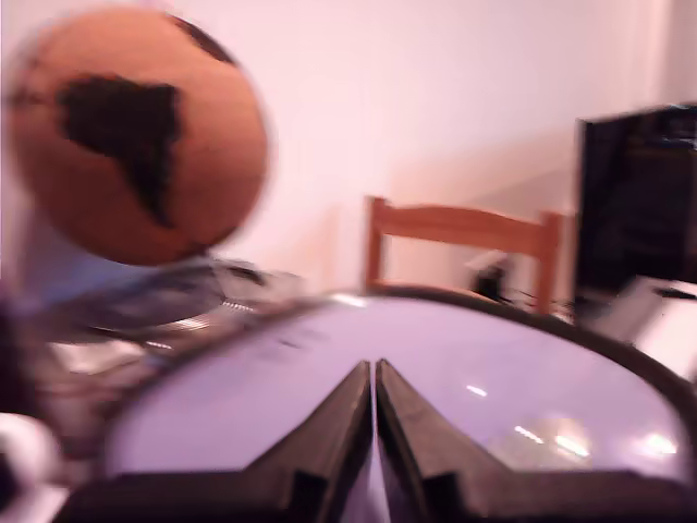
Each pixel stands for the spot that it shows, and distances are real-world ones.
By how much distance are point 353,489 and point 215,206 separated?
0.386m

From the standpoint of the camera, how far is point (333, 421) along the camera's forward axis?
0.096 m

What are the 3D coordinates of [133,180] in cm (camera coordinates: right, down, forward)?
(-17.9, -6.5, 40.6)

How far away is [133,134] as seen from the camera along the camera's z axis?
15.50 inches

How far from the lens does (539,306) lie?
0.661 m

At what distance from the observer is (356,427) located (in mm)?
98

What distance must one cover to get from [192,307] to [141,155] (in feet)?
0.637

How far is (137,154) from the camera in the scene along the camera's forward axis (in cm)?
39.9

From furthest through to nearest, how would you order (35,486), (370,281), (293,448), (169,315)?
(370,281) → (169,315) → (35,486) → (293,448)

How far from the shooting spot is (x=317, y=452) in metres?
0.085

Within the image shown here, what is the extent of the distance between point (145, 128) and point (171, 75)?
4.8cm

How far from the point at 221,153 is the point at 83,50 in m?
0.128

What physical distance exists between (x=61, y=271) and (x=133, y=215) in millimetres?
257

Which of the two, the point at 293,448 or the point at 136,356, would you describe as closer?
the point at 293,448

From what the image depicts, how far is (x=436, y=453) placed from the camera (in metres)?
0.083

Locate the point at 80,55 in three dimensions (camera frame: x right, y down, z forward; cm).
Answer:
(-21.4, -16.1, 38.9)

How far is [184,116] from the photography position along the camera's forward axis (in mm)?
406

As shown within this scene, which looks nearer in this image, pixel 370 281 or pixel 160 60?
pixel 160 60

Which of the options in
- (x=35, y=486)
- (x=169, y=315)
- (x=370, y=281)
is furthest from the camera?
(x=370, y=281)

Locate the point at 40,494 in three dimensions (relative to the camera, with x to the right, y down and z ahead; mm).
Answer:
(-236, 178, 373)

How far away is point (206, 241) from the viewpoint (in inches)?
18.32

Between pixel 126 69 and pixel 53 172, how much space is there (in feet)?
0.337

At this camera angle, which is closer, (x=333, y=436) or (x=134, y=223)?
(x=333, y=436)
